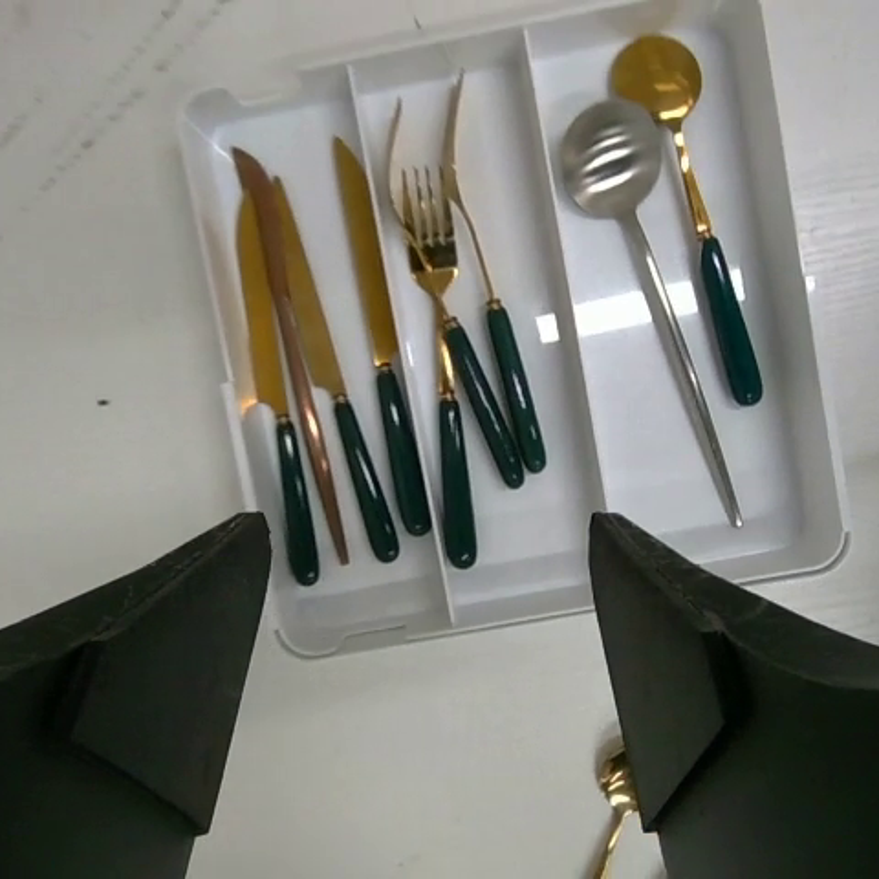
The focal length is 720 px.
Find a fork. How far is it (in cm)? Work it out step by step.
Location: (429, 224)
Edges: (411, 170), (493, 458)
Apparent span = √((493 - 411)² + (458 - 170)²) = 299 px
Real span ≈ 14.4 cm
Distance from the camera = focal length × real span / apparent span = 720 × 14.4 / 299 = 34.7 cm
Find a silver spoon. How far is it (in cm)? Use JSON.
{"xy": [612, 147], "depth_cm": 32.6}
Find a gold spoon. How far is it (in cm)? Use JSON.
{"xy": [656, 74], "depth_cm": 33.5}
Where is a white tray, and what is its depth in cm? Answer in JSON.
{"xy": [623, 449], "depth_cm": 35.7}
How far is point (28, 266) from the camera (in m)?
0.364
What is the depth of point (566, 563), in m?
0.362
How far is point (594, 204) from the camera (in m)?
0.336
